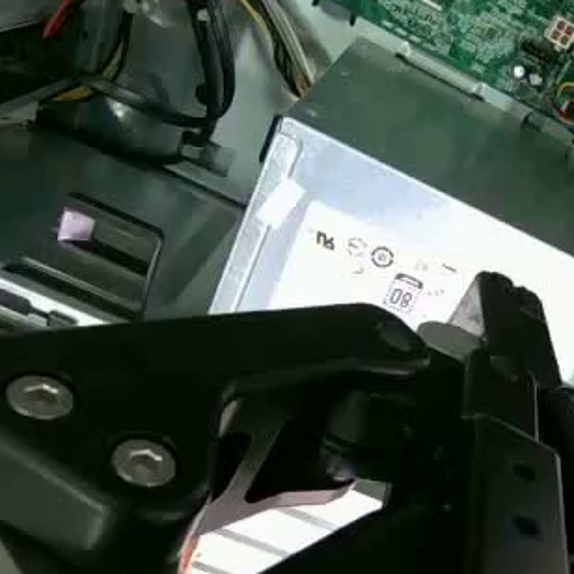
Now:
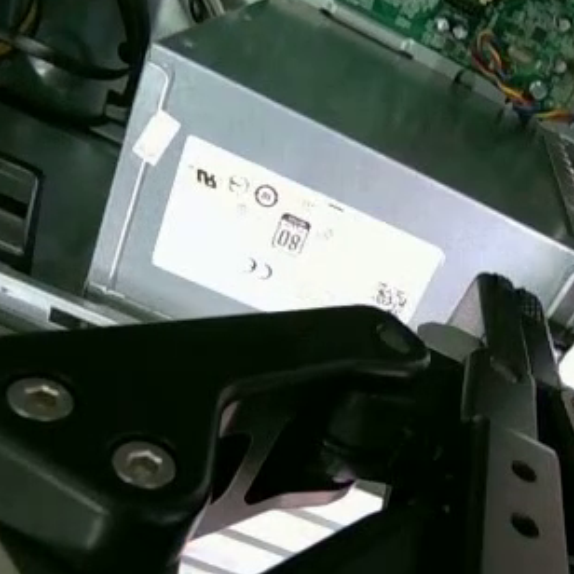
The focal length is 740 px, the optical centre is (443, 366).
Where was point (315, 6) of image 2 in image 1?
[391, 51]
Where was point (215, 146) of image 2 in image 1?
[336, 211]
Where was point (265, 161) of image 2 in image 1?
[384, 225]
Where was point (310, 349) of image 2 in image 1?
on the gripper
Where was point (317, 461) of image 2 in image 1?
on the gripper
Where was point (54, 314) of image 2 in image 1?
hidden
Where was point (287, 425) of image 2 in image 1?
on the gripper
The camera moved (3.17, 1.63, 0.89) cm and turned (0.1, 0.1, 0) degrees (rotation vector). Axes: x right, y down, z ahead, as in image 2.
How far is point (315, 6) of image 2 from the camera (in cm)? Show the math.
Match in image 1: (391, 51)
Lens distortion: small
Corrected for the turn = (391, 51) rotated by (-0.1, -0.1, 0) degrees = (390, 52)
Shift in x = 390 - 315 = 75 px
Pixels from centre = 390 - 443 = -53 px
Depth = (focal length * move right - pixels from centre * move ahead) / shift = (740 * 3.17 - (-53) * 0.89) / 75 = (2345.8 - (-47.17)) / 75 = 2392.97 / 75 = 31.9 cm
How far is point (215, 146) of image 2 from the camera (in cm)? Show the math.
Match in image 1: (336, 211)
Lens distortion: small
Corrected for the turn = (336, 211) rotated by (-0.1, -0.1, 0) degrees = (335, 212)
Shift in x = 335 - 215 = 120 px
Pixels from centre = 335 - 443 = -108 px
Depth = (focal length * move right - pixels from centre * move ahead) / shift = (740 * 3.17 - (-108) * 0.89) / 120 = (2345.8 - (-96.12)) / 120 = 2441.92 / 120 = 20.3 cm
